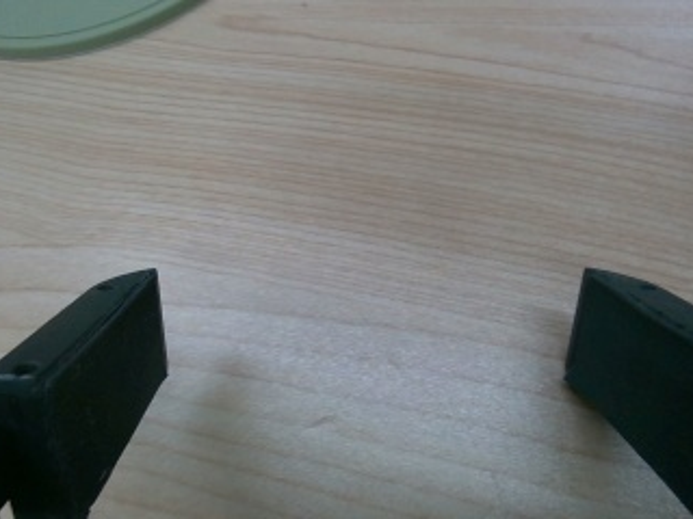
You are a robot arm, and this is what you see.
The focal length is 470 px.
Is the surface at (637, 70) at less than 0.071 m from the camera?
No
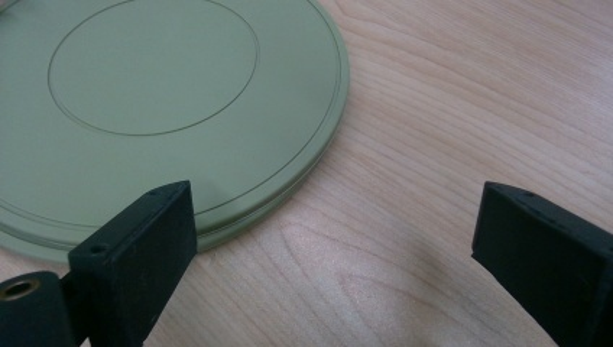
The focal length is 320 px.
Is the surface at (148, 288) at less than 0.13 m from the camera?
Yes
